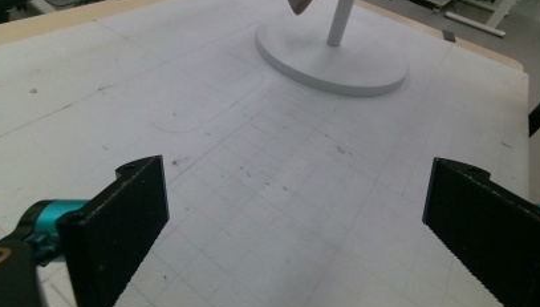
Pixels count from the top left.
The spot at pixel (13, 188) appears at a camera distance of 190 mm.
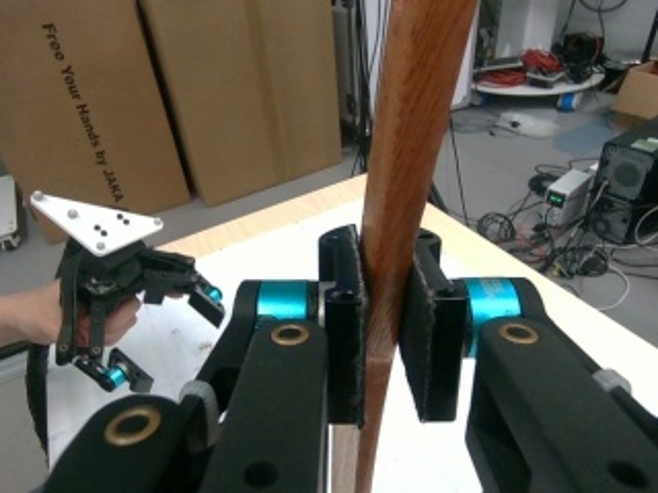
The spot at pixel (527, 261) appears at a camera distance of 1632 mm.
